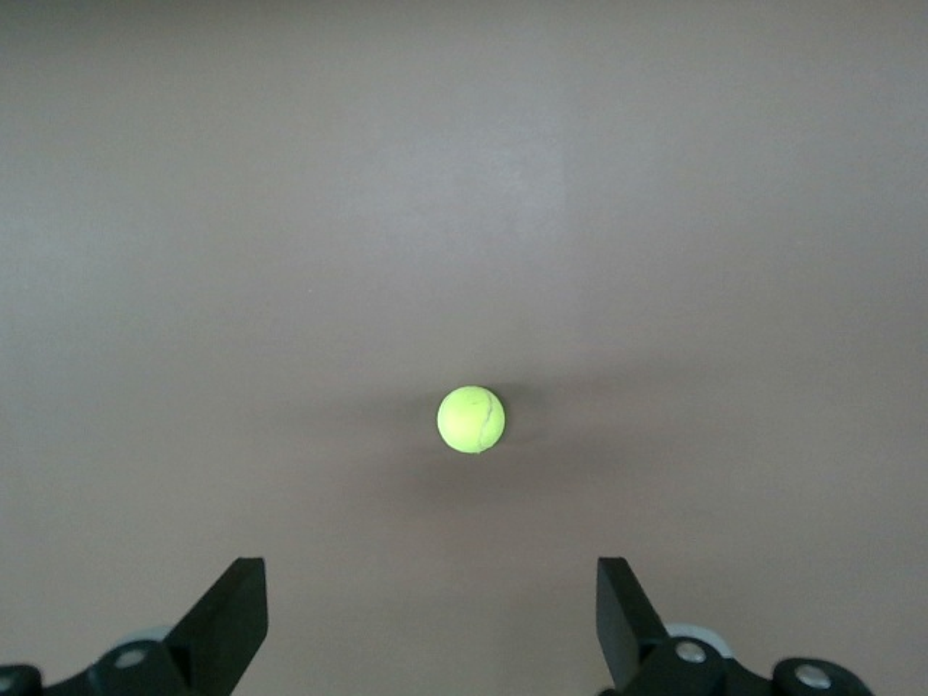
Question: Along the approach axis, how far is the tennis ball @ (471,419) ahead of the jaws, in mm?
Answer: It's 369 millimetres.

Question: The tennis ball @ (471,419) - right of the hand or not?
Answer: yes

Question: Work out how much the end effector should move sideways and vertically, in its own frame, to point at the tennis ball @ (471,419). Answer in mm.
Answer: The gripper should go 13 millimetres right and 32 millimetres down.

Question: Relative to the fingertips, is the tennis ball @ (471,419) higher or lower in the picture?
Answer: The tennis ball @ (471,419) is higher in the picture.

